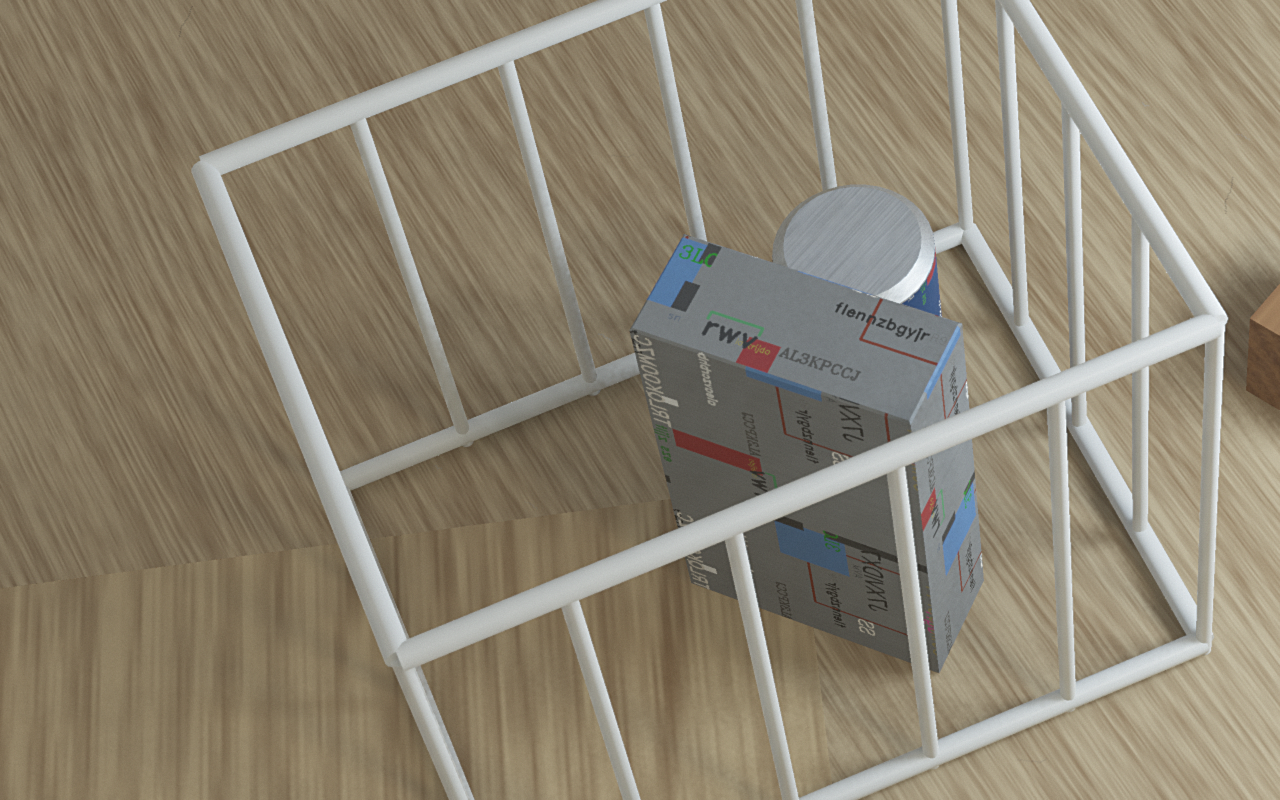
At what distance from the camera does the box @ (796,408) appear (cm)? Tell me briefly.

Roughly 96.1 centimeters from the viewpoint.

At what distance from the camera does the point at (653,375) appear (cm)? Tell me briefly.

Roughly 98.6 centimeters from the viewpoint.

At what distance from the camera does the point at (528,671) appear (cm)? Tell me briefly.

Roughly 109.3 centimeters from the viewpoint.

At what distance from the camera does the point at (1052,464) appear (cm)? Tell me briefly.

Roughly 92.3 centimeters from the viewpoint.

